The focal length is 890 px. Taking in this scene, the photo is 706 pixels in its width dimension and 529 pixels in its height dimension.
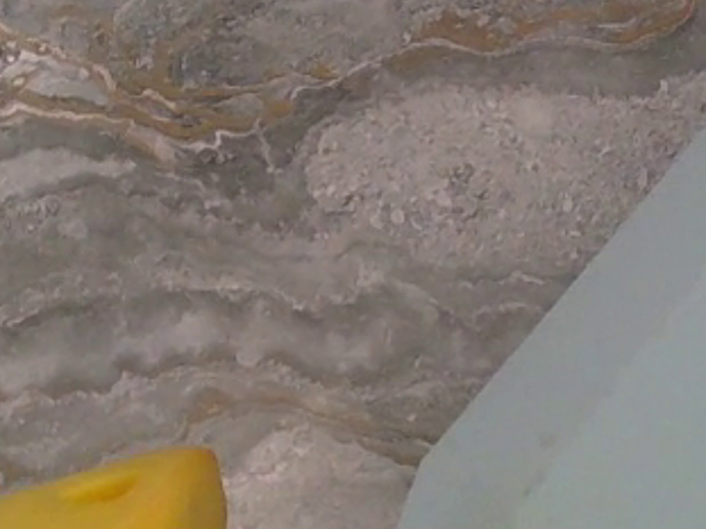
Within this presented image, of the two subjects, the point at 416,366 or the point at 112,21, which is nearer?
the point at 416,366

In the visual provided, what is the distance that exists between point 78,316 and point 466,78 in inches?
4.64

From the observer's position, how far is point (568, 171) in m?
0.24

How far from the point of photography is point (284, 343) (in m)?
0.23

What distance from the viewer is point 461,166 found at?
239 millimetres

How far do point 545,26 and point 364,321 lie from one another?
3.90 inches

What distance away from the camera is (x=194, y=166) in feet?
0.79

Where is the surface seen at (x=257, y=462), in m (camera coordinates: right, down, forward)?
(-0.022, 0.047, 0.225)

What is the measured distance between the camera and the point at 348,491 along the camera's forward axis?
22.2 centimetres

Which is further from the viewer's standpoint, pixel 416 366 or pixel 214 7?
pixel 214 7

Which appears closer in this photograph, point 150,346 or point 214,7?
point 150,346

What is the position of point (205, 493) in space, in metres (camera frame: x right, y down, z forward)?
(-0.014, 0.023, 0.096)

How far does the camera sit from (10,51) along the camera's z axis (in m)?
0.25

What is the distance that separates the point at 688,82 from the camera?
9.55 inches

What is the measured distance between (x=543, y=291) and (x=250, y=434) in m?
0.08

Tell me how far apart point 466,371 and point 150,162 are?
0.10m

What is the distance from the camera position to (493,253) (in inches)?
9.21

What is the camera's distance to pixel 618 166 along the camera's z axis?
23.8cm

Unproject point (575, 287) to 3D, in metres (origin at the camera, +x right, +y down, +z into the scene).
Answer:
(0.053, 0.005, 0.208)

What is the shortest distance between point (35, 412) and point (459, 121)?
0.13 meters
